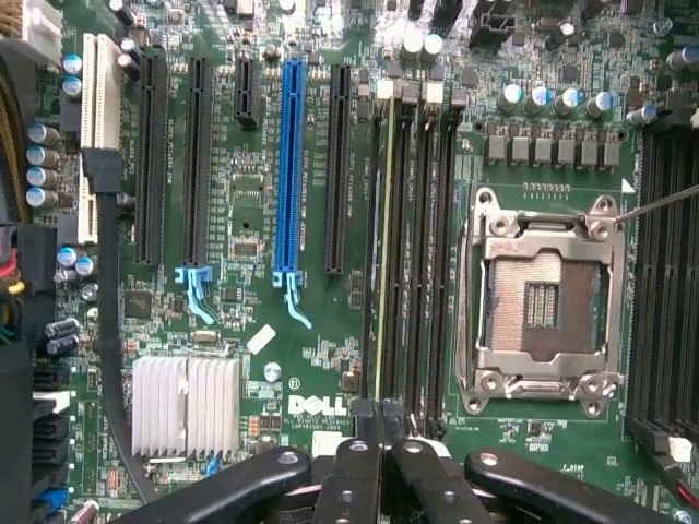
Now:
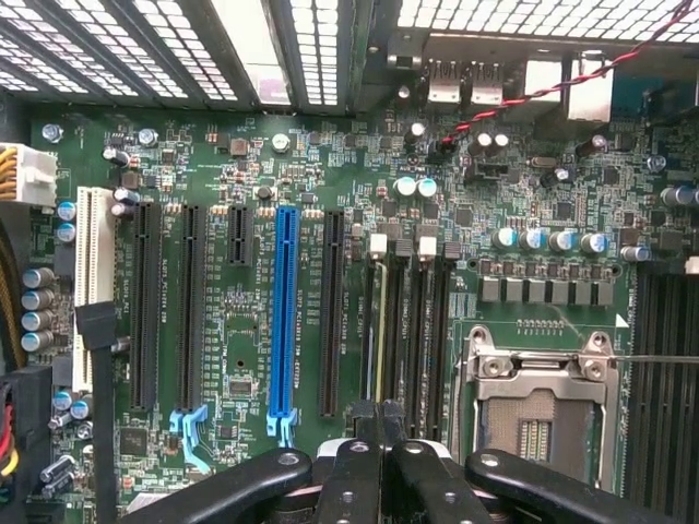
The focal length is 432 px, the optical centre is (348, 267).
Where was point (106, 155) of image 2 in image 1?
[112, 6]
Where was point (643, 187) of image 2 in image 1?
[649, 51]
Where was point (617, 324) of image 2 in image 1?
[623, 189]
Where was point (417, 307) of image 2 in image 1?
[424, 166]
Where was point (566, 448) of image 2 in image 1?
[573, 312]
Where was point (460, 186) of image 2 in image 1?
[465, 48]
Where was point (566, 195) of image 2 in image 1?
[571, 59]
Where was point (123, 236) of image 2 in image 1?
[129, 96]
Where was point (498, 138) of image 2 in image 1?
out of view
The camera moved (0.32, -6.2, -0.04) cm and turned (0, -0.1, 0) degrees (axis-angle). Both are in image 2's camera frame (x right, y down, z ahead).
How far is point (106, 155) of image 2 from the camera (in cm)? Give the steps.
Same point in image 1: (112, 6)
Lens distortion: small
With the camera's turn undone = (112, 6) rotated by (0, 0.1, 0) degrees = (113, 6)
Parallax in y = 6 - 155 = -149 px
Pixels from centre = 6 - 267 = -261 px
Depth = (focal length * move down - pixels from centre * move ahead) / parallax = (432 * (-6.2) - (-261) * (-0.04)) / (-149) = (-2678.4 - 10.44) / (-149) = -2688.84 / (-149) = 18.0 cm
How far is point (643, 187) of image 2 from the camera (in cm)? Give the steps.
Same point in image 1: (649, 51)
Lens distortion: small
With the camera's turn undone = (649, 51) rotated by (0, 0.1, 0) degrees = (650, 51)
Parallax in y = 51 - 187 = -136 px
Pixels from centre = 51 - 267 = -216 px
Depth = (focal length * move down - pixels from centre * move ahead) / parallax = (432 * (-6.2) - (-216) * (-0.04)) / (-136) = (-2678.4 - 8.64) / (-136) = -2687.04 / (-136) = 19.8 cm
